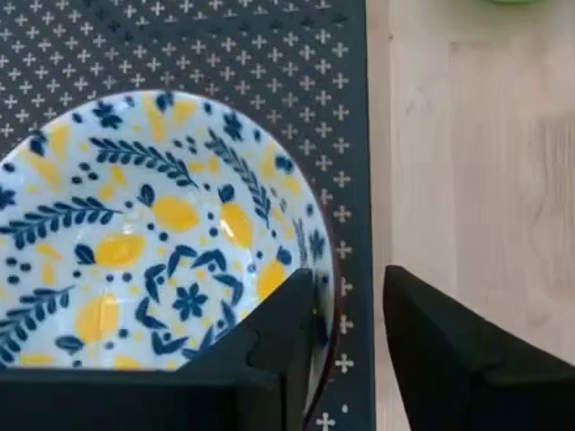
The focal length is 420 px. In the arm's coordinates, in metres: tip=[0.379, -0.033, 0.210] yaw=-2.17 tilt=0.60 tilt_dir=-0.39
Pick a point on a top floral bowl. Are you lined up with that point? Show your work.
Top floral bowl: pixel (68, 227)
Where the gripper would land, going straight down: (356, 302)
Offset right in the image ≈ -0.101 m
Offset up in the image ≈ 0.023 m
Image right, in the arm's axes = (cos(yaw), sin(yaw)) = (cos(-2.17), sin(-2.17)) = (-0.564, -0.826)
Image up, in the arm's axes = (-sin(yaw), cos(yaw)) = (0.826, -0.564)
Move = offset right × image right + offset up × image up = -0.101 × (-0.564, -0.826) + 0.023 × (0.826, -0.564) = (0.076, 0.070) m
Target = tip + move = (0.379, -0.033) + (0.076, 0.070) = (0.455, 0.037) m
Distance to move = √(0.076² + 0.070²) = 0.103 m
Lined up (within 0.02 m)? 0.103 ≥ 0.02, so no
